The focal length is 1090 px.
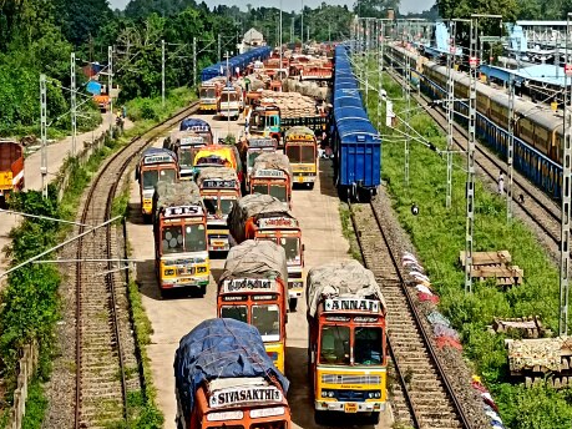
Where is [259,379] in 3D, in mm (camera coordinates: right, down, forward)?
(-437, 2761, 18235)

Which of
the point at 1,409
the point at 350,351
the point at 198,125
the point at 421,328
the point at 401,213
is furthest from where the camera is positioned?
the point at 198,125

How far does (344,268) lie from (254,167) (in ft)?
64.3

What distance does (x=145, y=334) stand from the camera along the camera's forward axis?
31657mm

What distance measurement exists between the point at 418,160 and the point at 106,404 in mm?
43649

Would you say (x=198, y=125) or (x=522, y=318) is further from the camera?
(x=198, y=125)

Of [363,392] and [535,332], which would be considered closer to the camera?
[363,392]

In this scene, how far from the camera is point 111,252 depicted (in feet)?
141

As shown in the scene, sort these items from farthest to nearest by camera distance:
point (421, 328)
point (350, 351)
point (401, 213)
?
point (401, 213) > point (421, 328) > point (350, 351)

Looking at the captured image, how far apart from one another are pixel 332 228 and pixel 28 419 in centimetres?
2376

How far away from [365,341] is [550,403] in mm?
5474

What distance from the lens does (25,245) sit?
41.3m

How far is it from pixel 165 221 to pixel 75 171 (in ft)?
84.1

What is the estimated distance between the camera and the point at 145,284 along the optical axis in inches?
1499

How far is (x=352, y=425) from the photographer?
24424 mm

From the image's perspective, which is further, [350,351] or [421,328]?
[421,328]

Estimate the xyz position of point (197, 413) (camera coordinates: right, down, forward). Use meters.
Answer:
(-1.45, 3.25, 17.85)

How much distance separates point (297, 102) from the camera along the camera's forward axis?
77.9 meters

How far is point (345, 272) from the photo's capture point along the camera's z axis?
25.1 m

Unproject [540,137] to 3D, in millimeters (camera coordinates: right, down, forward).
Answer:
(13941, -4203, 59425)

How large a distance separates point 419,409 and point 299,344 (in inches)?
238

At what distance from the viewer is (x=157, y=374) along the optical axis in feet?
93.3

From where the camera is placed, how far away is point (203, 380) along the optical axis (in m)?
18.4
